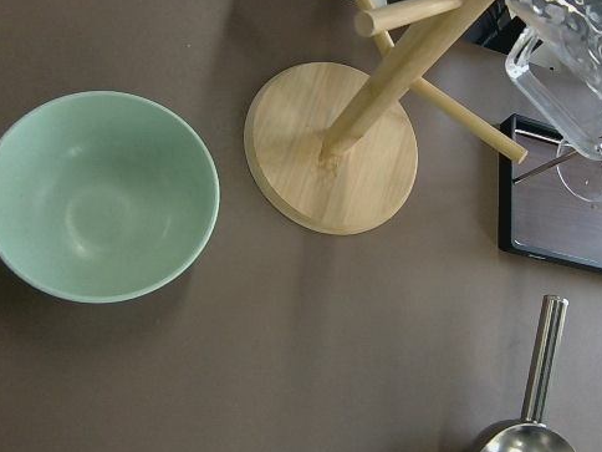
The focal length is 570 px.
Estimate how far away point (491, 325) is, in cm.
48.0
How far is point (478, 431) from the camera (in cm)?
44.4
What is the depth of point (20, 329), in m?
0.36
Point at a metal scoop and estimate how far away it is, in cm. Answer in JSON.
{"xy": [523, 441], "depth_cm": 41.9}
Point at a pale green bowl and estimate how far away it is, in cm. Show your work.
Position in the image: (100, 194)
Edge pixels: (100, 91), (100, 301)
Apparent size = 301 - 91 = 210 px
True size ≈ 13.3 cm
Distance = focal length · true size / apparent size = 570 · 13.3 / 210 = 36.1 cm
